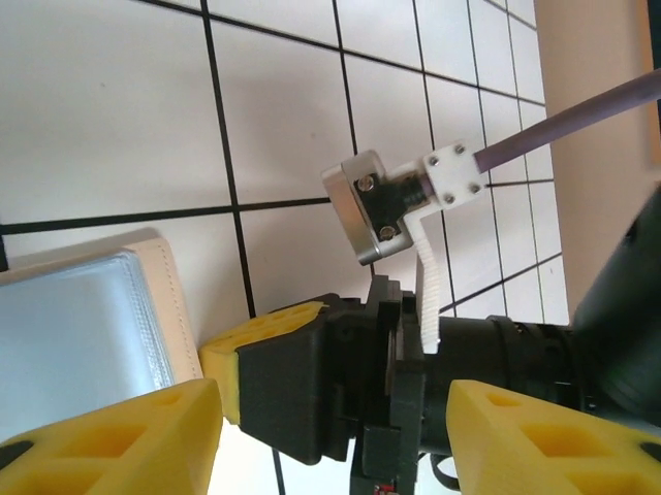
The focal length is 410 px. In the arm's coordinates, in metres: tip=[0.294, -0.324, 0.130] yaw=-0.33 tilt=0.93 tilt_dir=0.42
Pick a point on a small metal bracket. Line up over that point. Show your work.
Small metal bracket: pixel (372, 205)
Going straight down, the gripper lands at: (149, 352)
Gap right in the image ≈ 0.037 m
Gap up in the image ≈ 0.054 m
Image right, in the arm's axes = (cos(yaw), sin(yaw)) = (cos(-0.33), sin(-0.33)) = (0.946, -0.324)
Image up, in the arm's axes = (-sin(yaw), cos(yaw)) = (0.324, 0.946)
Move = gap right × image right + gap up × image up = 0.037 × (0.946, -0.324) + 0.054 × (0.324, 0.946) = (0.052, 0.039) m
Goal = tip + move = (0.294, -0.324) + (0.052, 0.039) = (0.346, -0.285) m
Distance to move = √(0.052² + 0.039²) = 0.065 m
Already lined up (within 0.02 m)? 0.065 ≥ 0.02, so no
